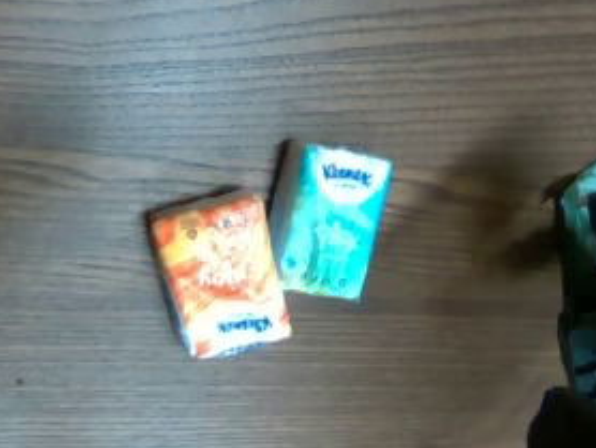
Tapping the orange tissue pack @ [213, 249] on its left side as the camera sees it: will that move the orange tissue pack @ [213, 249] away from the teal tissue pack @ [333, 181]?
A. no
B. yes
A
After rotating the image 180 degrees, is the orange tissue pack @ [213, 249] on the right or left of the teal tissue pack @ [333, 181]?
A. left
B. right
B
